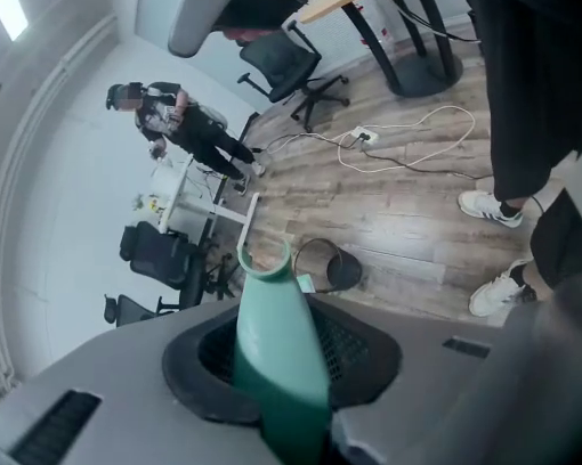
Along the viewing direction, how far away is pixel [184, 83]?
1.71 m
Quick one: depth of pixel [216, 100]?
2.10 m
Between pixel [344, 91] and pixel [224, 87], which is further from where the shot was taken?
Pixel [224, 87]
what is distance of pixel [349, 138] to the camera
1.09 m
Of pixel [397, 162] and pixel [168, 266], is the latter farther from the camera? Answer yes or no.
Yes
